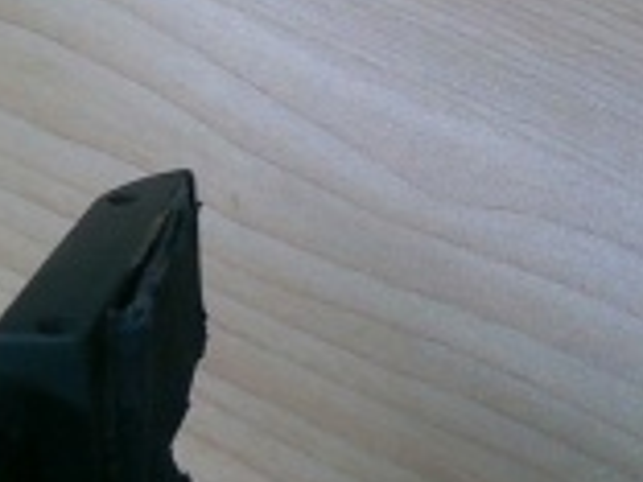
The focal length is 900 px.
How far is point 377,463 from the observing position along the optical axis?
160mm

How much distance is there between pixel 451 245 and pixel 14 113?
98 mm

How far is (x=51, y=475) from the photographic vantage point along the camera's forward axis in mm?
72

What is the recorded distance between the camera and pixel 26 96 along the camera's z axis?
19.5 centimetres

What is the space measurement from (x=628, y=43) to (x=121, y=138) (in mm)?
108

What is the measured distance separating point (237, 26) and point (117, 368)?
0.13 m

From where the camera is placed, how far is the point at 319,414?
16.4 cm

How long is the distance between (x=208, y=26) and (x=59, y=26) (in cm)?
3.4

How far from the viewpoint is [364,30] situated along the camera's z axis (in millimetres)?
190

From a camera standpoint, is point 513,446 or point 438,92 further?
point 438,92

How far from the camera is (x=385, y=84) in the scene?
7.27 inches

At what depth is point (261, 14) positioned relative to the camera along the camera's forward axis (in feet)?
0.64

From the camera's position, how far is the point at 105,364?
72 millimetres

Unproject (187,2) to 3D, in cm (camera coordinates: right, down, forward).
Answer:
(-3.0, -5.4, 19.8)

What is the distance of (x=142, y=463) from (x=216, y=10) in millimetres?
139

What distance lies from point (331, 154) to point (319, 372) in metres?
0.04

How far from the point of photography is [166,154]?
0.610 ft

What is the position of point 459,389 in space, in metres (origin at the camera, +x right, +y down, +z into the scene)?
(0.025, 0.026, 0.162)

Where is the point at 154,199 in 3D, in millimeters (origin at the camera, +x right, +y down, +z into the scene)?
(-17, -4, 94)

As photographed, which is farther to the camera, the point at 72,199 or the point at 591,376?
the point at 72,199
